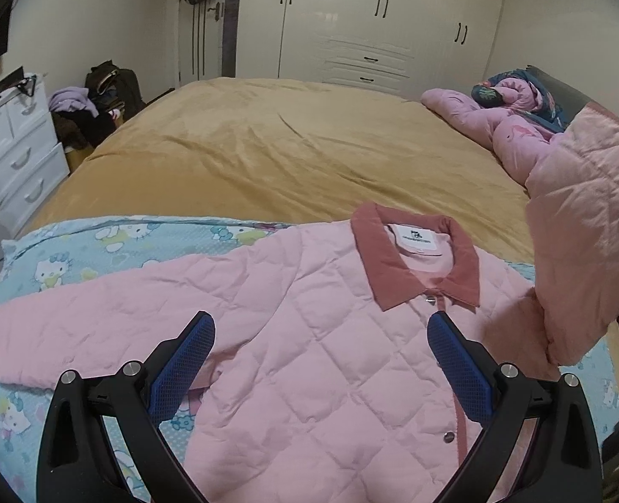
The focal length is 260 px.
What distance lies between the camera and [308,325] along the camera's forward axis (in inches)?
11.57

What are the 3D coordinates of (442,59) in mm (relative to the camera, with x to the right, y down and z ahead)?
(1199, -1751, 1680)

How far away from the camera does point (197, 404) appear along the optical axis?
222 millimetres

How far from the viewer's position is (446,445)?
0.663ft

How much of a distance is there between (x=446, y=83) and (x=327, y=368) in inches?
105.01

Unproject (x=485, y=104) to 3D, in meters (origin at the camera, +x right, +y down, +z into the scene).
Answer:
(0.870, -0.729, 0.927)

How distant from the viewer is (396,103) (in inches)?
45.09

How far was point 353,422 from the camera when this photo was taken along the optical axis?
226mm

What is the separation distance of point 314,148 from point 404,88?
200.1 centimetres

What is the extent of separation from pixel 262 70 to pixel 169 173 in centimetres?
196.1

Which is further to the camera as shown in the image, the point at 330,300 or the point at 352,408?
the point at 330,300

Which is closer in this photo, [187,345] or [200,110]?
[187,345]

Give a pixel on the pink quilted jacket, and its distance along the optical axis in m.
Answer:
(320, 355), 0.274 m

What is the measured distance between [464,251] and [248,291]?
34.6cm

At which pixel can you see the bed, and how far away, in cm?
(277, 151), 60.2 cm

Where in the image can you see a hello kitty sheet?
(86, 245)

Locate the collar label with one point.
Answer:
(416, 238)

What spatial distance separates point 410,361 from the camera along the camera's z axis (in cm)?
27.6

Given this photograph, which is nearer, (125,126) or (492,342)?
(492,342)

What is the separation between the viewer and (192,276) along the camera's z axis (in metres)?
0.304

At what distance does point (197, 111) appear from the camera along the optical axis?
0.778 meters
